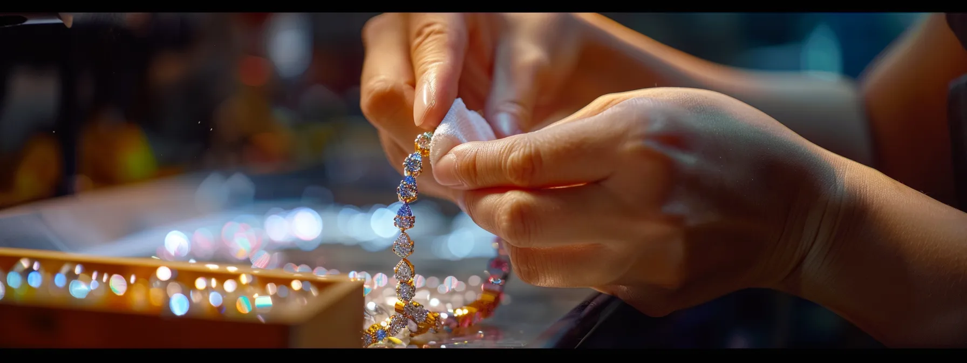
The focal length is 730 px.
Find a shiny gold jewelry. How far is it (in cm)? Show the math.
Pixel: (407, 270)
Edge pixels: (417, 136), (436, 330)
Size in pixels = √((436 - 417)² + (330 - 136)²) = 195 px
Physical size ≈ 6.4 cm
Distance = focal length × physical size / size in pixels = 730 × 6.4 / 195 = 24.0 cm
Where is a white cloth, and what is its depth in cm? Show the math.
Pixel: (458, 130)
Edge pixels: (429, 148), (483, 116)
Size in pixels = √((483 - 429)² + (148 - 116)²) = 63 px
Physical size ≈ 2.0 cm
Distance = focal length × physical size / size in pixels = 730 × 2.0 / 63 = 23.2 cm
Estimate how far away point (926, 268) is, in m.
0.20
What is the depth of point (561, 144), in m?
0.19
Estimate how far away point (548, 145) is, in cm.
19.3
